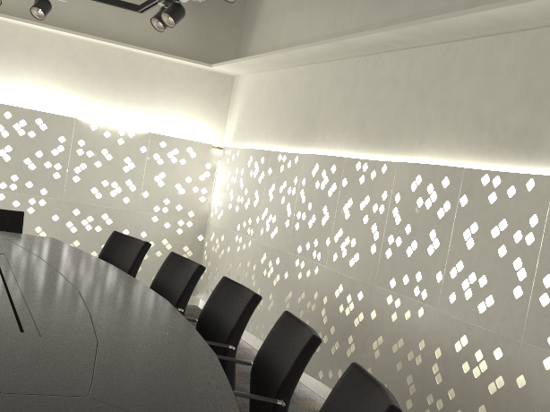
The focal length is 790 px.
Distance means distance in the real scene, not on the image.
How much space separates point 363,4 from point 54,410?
375 centimetres

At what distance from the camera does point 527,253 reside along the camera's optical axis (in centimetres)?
305

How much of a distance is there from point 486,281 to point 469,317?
0.19 meters

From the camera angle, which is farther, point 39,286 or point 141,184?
point 141,184

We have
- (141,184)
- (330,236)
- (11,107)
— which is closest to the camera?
(330,236)

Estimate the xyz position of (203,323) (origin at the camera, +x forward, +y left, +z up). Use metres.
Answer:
(3.40, 0.30, -0.50)

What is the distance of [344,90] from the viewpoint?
16.2 feet

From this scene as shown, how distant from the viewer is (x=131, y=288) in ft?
11.0

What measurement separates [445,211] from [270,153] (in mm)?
2322

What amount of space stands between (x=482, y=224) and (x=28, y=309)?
1.85m

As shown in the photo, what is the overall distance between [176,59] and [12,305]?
4169 millimetres

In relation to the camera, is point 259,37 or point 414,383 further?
point 259,37

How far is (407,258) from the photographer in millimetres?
3863

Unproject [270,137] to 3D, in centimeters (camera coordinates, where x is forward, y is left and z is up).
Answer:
(597, 3, 51)

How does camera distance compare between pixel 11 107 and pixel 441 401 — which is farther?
pixel 11 107

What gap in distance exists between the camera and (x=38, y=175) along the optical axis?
249 inches

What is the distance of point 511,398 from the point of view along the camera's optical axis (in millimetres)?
2994

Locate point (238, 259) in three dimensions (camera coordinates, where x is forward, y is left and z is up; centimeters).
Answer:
(605, 27, -41)

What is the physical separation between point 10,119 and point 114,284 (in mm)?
3264

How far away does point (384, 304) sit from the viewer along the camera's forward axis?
3.99 m

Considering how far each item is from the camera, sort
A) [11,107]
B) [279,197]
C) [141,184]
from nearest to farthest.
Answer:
[279,197]
[11,107]
[141,184]

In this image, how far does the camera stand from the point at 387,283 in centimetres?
400

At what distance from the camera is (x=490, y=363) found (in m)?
3.13
